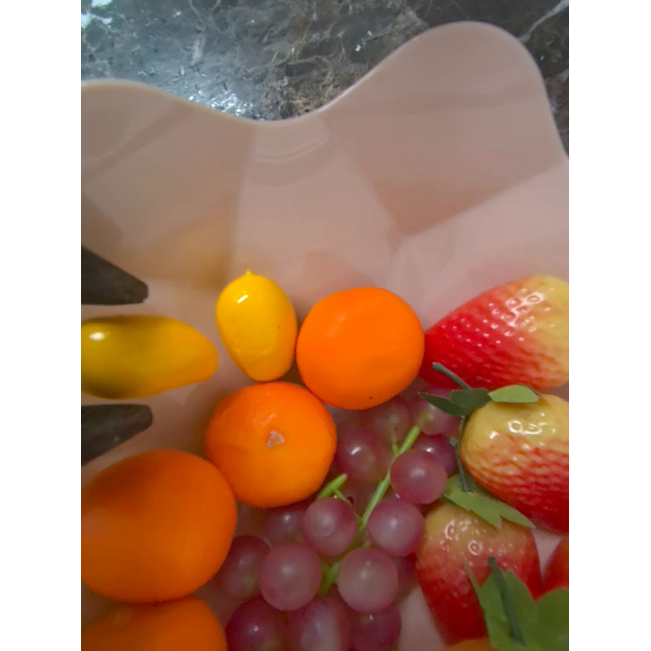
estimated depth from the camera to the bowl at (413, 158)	11.4 cm
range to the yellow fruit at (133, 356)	8.8 cm
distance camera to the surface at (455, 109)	10.5 cm
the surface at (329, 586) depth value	10.4 cm
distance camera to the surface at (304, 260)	12.8 cm
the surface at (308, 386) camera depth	12.0 cm
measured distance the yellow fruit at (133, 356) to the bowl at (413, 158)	9.6 cm
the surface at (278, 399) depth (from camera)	11.6 cm
